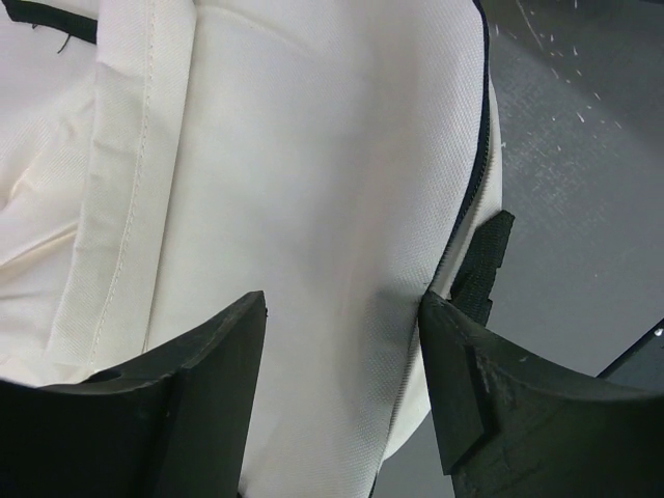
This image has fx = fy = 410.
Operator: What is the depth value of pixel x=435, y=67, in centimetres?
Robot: It's roughly 13.3 cm from the lens.
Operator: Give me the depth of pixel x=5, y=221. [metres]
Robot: 0.202 m, roughly.
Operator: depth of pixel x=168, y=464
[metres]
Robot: Around 0.069 m.
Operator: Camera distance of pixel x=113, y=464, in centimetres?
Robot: Somewhere near 5.7 cm.
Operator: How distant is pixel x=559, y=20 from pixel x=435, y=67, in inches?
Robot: Approximately 4.7 in.
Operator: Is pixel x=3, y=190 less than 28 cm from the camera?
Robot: Yes
